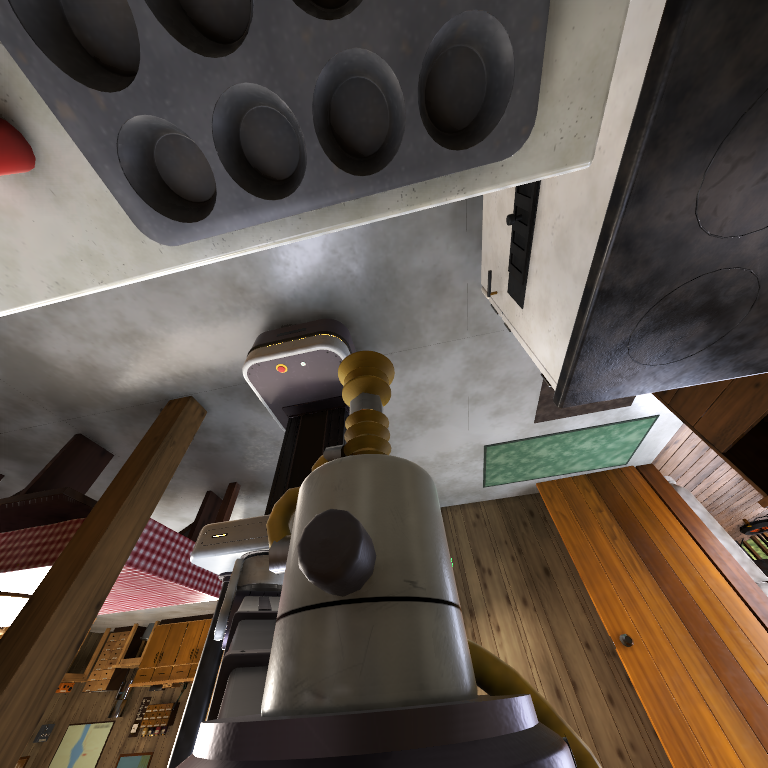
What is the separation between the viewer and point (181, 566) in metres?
1.571

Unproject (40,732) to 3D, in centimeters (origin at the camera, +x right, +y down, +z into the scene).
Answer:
(-602.4, 611.2, 494.4)

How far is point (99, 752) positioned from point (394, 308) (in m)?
8.827

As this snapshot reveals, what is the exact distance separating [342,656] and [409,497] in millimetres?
29

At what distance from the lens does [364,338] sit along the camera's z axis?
1.441 metres

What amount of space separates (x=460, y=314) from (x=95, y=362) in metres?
1.869

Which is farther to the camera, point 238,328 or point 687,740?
point 687,740

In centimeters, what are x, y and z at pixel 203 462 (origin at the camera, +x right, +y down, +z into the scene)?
(-133.5, 58.1, 208.6)

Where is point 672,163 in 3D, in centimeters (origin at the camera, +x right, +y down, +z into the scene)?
(36.2, -27.6, 35.3)

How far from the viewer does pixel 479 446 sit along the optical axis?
2.152 m

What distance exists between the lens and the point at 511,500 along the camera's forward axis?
2.742 metres

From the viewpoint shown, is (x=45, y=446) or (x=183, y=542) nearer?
(x=183, y=542)

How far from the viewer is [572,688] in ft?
6.022

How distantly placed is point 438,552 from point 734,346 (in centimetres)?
86.0

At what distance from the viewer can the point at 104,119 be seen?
206 mm

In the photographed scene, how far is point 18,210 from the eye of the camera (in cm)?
26.6

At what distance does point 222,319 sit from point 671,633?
10.371 ft

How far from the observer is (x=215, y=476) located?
7.287ft

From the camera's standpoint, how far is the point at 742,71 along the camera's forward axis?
11.89 inches

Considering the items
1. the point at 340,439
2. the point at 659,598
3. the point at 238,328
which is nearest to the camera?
the point at 340,439

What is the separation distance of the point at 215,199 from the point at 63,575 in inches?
58.16

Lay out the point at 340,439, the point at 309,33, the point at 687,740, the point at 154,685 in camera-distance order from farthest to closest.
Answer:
the point at 154,685 → the point at 687,740 → the point at 340,439 → the point at 309,33
